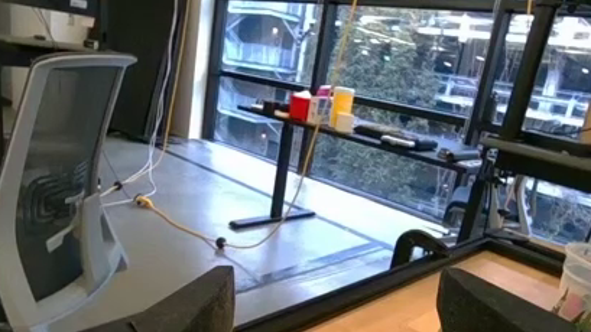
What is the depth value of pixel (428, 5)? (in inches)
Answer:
Close to 124.9 in.
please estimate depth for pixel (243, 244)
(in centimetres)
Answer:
It's 262.0 cm away.
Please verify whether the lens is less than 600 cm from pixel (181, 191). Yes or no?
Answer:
yes
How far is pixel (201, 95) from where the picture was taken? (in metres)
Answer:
Somewhere near 4.404 m.
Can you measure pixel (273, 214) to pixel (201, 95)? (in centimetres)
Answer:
Around 176.7 cm, point to point.
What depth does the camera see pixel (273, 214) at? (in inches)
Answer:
That's 122.6 in.
